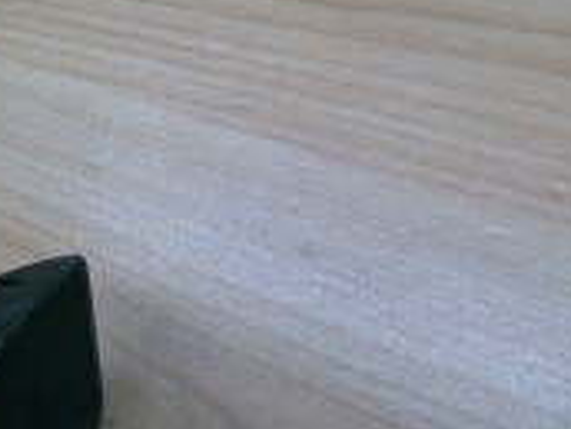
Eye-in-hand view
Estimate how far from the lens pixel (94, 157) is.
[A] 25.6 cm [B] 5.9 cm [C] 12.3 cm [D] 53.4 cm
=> C
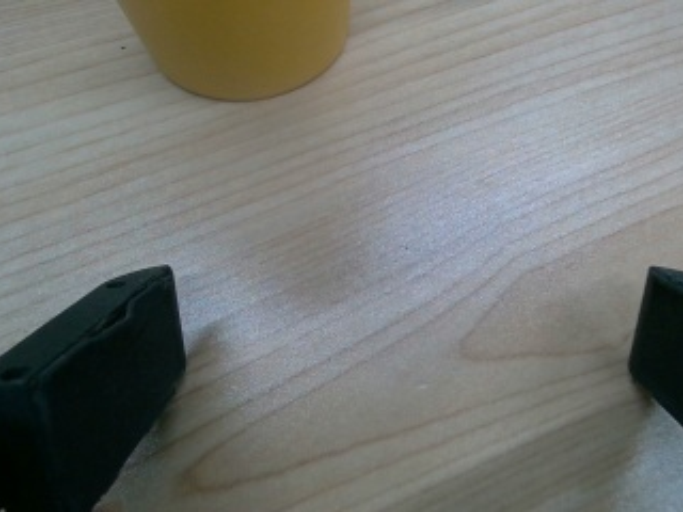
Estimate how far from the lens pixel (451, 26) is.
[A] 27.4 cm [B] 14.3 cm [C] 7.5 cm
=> B
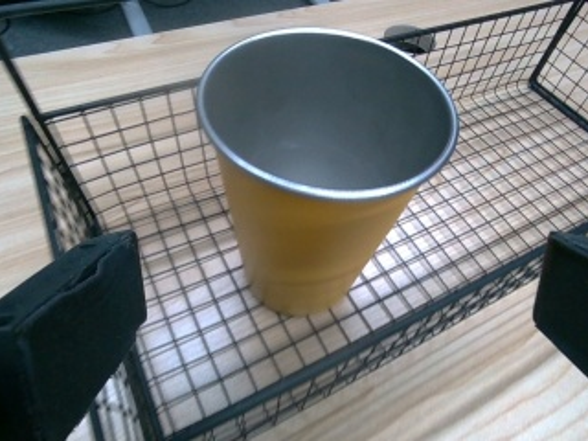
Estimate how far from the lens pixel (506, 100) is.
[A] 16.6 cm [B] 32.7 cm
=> B
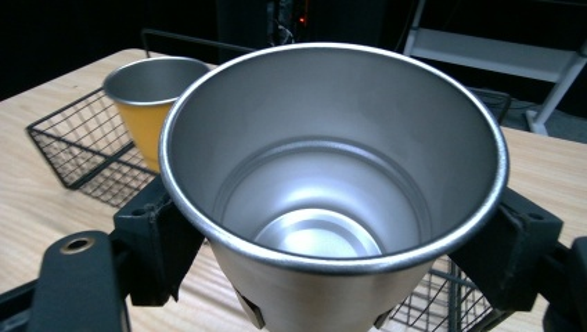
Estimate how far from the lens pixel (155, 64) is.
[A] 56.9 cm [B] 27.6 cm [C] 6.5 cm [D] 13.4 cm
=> B
